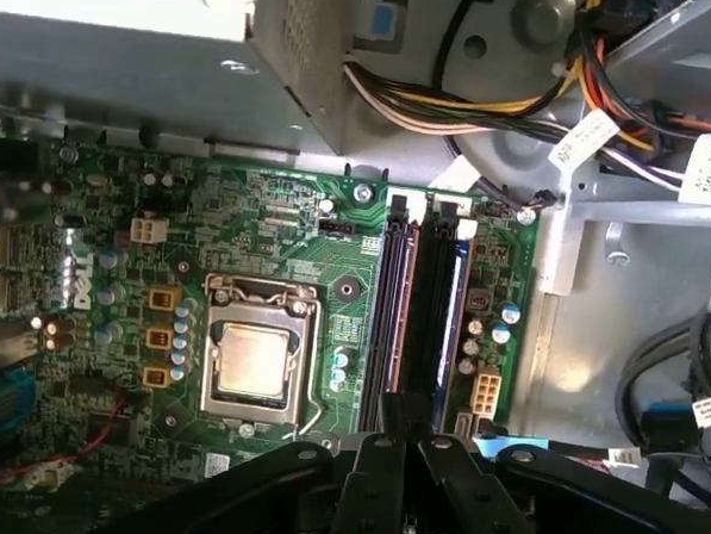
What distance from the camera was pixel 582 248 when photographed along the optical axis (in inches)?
8.73

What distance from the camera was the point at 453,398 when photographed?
0.692 ft

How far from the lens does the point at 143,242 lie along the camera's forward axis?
0.666 ft

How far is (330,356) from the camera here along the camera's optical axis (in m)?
0.218

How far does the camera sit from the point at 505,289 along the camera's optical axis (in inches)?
8.27

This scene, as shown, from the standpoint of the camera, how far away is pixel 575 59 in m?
0.172

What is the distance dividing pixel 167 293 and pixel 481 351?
14.3 centimetres

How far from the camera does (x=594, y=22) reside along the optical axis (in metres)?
0.144

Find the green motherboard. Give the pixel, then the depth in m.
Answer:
[280,225], 0.211 m

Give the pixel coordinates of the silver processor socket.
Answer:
[253, 362]

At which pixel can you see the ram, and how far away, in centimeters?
(400, 318), 19.7 centimeters

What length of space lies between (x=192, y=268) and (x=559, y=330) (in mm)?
177

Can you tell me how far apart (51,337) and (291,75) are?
0.184 m

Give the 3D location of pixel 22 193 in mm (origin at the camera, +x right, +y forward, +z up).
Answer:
(-141, 199, 31)

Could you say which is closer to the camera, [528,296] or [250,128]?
[250,128]

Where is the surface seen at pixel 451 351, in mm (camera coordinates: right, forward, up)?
(39, 191, -34)

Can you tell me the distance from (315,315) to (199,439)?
0.084 metres

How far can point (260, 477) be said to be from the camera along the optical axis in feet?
0.307

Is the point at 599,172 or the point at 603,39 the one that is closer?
the point at 603,39

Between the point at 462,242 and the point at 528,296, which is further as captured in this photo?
the point at 528,296
